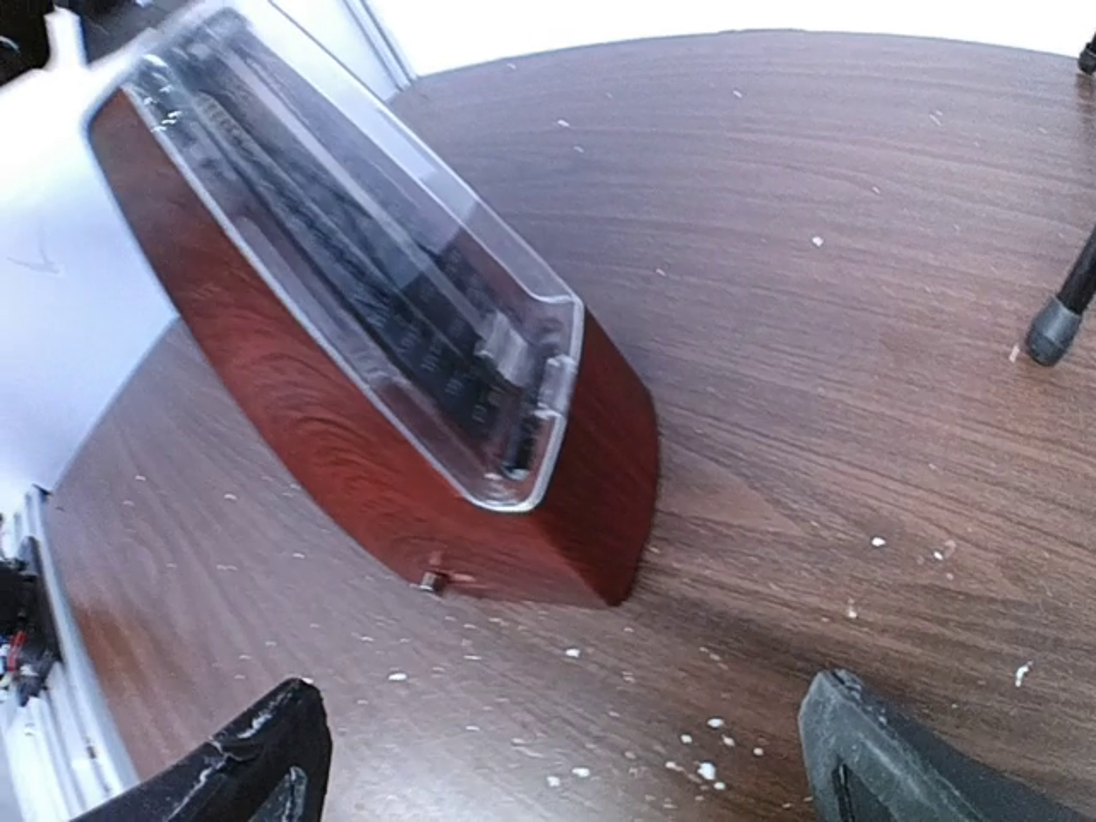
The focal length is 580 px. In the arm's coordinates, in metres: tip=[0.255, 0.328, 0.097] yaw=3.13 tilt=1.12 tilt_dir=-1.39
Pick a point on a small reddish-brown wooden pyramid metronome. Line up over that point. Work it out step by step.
Small reddish-brown wooden pyramid metronome: pixel (428, 377)
Where the gripper would land: (671, 750)
Offset right in the picture ≈ -0.031 m
Offset up in the picture ≈ 0.082 m
Picture right, in the arm's axes = (cos(yaw), sin(yaw)) = (cos(3.13), sin(3.13)) = (-1.000, 0.012)
Picture up, in the arm's axes = (-sin(yaw), cos(yaw)) = (-0.012, -1.000)
Move = offset right · picture right + offset up · picture up = -0.031 · (-1.000, 0.012) + 0.082 · (-0.012, -1.000) = (0.030, -0.082) m
Goal = tip + move = (0.255, 0.328) + (0.030, -0.082) = (0.285, 0.246) m
Distance to move = √(0.030² + (-0.082)²) = 0.087 m
Lined up to begin with (within 0.02 m)? 0.087 ≥ 0.02, so no
